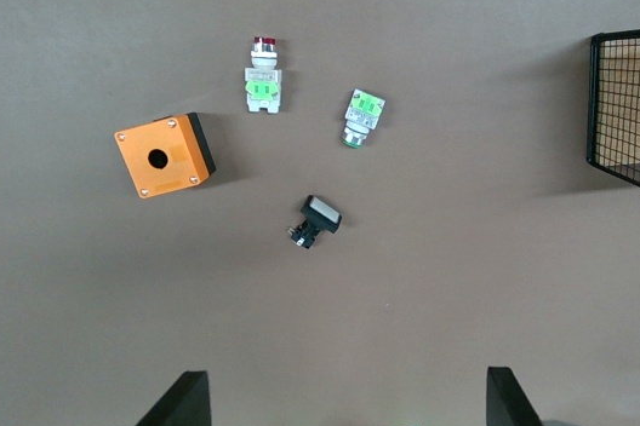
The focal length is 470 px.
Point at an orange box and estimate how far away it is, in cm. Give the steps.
Position in the image: (165, 151)
Endpoints: (127, 167), (206, 143)
Apparent span = √((206 − 127)² + (167 − 143)²) = 83 px
Actual span ≈ 8.8 cm
Depth = focal length × actual span / apparent span = 470 × 8.8 / 83 = 49.8 cm
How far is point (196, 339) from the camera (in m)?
0.648
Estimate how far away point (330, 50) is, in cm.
54.7
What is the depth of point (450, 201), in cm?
60.6
